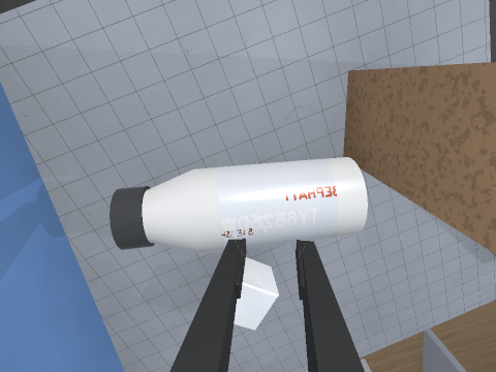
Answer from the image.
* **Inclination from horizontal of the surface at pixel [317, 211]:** 9 deg
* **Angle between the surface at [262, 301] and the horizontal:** 0 deg
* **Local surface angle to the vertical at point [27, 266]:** 0 deg
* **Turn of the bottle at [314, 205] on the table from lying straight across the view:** 3 deg
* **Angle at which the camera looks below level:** 69 deg
